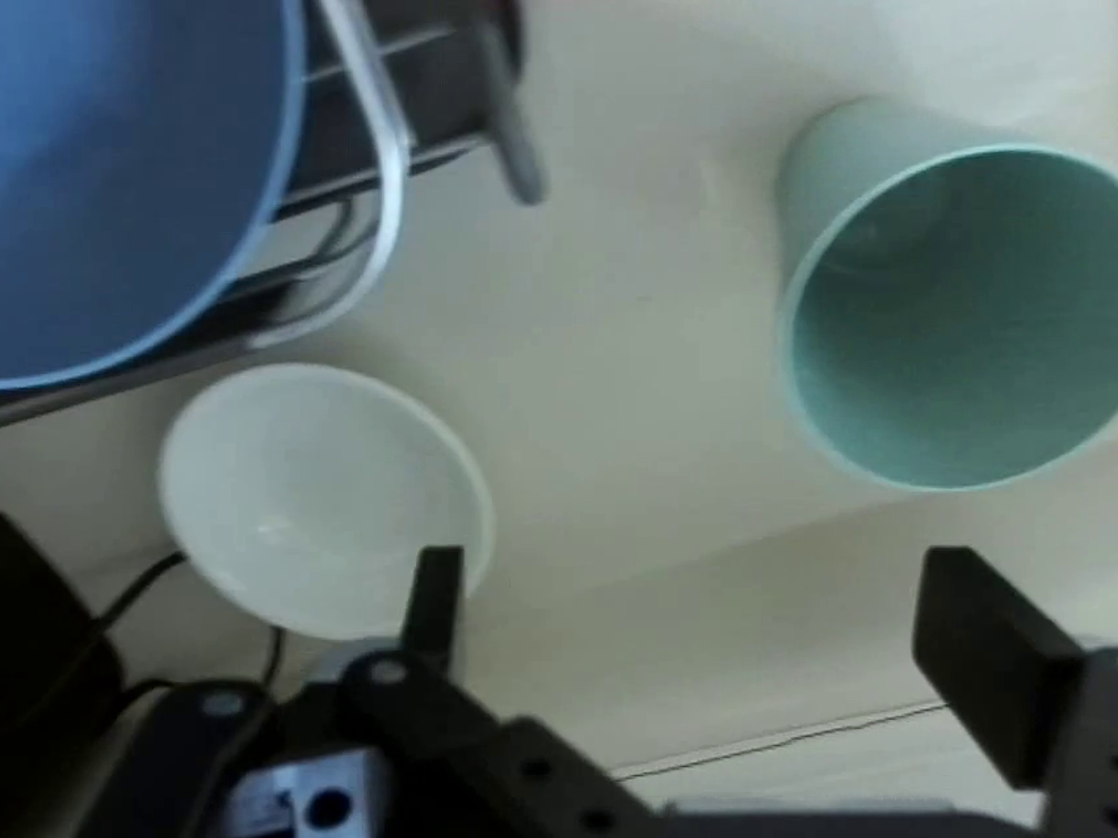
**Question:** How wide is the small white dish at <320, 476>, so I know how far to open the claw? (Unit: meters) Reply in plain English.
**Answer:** The small white dish at <320, 476> is roughly 0.138 meters across.

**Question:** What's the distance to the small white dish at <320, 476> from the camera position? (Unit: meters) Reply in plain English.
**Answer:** The estimated depth of the small white dish at <320, 476> from the camera is 0.409 meters.

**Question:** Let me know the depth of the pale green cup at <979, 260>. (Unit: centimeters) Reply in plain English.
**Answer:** Measured from the camera, the pale green cup at <979, 260> is 29.3 centimeters away.

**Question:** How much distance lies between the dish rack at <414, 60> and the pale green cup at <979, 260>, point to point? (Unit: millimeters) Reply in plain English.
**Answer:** The straight-line distance between the dish rack at <414, 60> and the pale green cup at <979, 260> is 180 millimeters.

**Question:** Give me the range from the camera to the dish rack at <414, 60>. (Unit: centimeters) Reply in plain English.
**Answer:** The estimated depth of the dish rack at <414, 60> from the camera is 28.3 centimeters.

